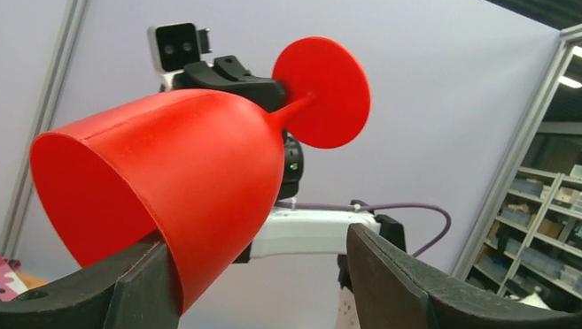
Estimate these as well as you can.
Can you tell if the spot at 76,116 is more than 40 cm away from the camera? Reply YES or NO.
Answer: YES
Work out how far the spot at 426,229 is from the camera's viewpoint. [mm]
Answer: About 893 mm.
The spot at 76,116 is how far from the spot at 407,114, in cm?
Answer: 74.3 cm
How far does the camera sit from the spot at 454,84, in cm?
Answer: Roughly 85.6 cm from the viewpoint.
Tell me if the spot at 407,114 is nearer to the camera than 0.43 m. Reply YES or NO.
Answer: NO
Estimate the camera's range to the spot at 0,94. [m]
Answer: It's 0.693 m away.
